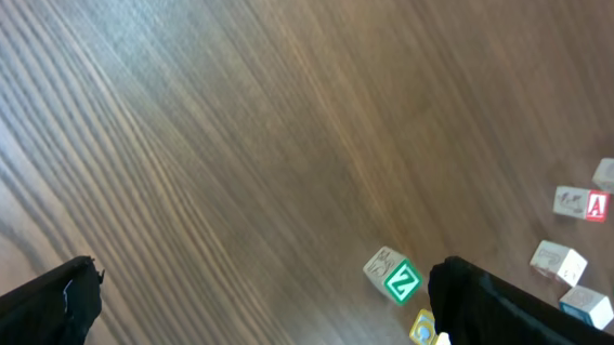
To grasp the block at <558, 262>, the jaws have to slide right.
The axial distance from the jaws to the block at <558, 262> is 19.1 cm.
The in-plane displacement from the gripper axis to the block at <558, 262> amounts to 28.4 cm to the right and 17.9 cm down.
